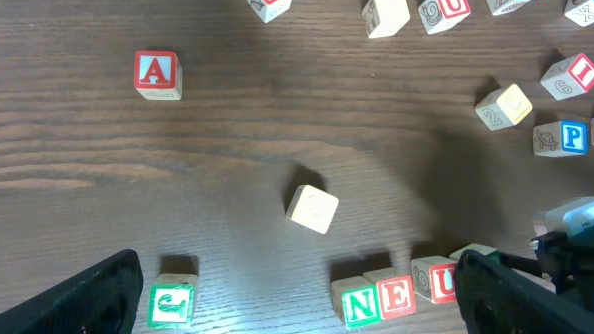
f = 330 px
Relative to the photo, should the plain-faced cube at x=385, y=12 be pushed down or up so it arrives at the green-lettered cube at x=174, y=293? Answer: down
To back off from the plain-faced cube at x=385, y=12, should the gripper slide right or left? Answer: left
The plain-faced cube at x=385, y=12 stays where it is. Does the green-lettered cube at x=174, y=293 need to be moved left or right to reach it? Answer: right
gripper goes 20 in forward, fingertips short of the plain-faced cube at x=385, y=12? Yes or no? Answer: no
